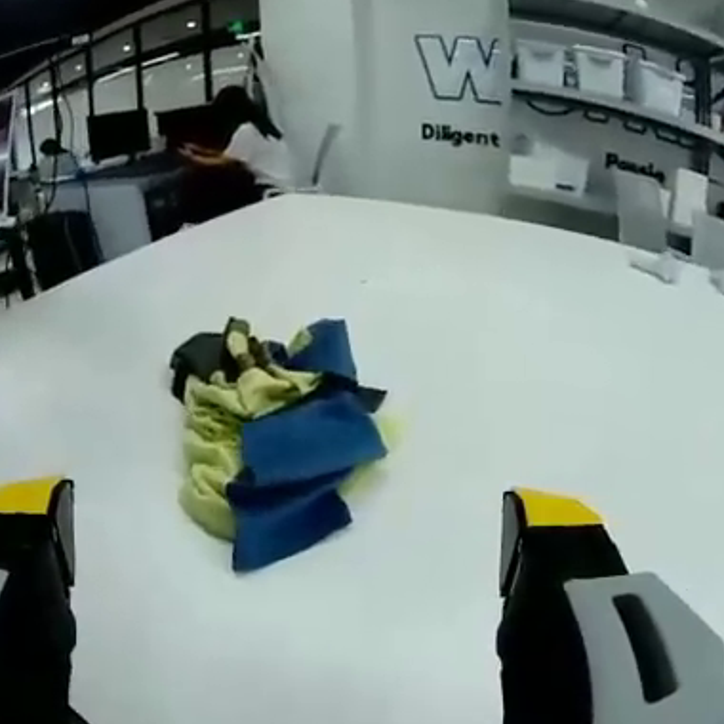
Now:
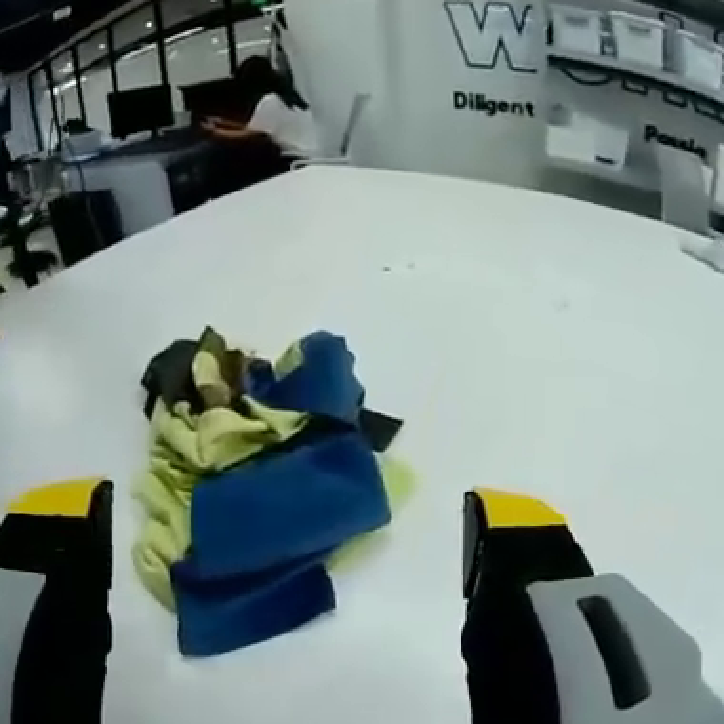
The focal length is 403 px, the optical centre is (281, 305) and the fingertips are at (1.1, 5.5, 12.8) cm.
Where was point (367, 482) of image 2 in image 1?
[367, 428]
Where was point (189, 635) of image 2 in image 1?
[241, 548]
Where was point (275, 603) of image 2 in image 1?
[307, 516]
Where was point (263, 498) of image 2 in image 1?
[294, 434]
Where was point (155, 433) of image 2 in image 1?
[194, 398]
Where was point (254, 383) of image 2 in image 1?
[273, 358]
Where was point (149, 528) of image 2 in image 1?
[196, 469]
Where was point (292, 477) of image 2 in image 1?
[313, 421]
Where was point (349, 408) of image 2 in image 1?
[350, 374]
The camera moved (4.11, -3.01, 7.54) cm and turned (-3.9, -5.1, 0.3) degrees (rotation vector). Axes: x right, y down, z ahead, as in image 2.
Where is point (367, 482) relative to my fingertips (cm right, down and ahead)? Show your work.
Match in image 1: (367, 428)
Lens distortion: too large to triangulate
Depth ≈ 21.4 cm
Right of the camera ≈ 5.0 cm
Down from the camera ≈ 10.3 cm
Offset = (right, down, depth) - fingertips = (5.0, 10.3, 21.4) - (1.1, 5.5, 12.8) = (3.9, 4.8, 8.6) cm
Between the fingers? no
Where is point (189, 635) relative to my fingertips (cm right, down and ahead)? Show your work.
Match in image 1: (241, 548)
Lens distortion: too large to triangulate
Depth ≈ 14.1 cm
Right of the camera ≈ -4.4 cm
Down from the camera ≈ 15.8 cm
Offset = (right, down, depth) - fingertips = (-4.4, 15.8, 14.1) - (1.1, 5.5, 12.8) = (-5.5, 10.3, 1.3) cm
Between the fingers? no
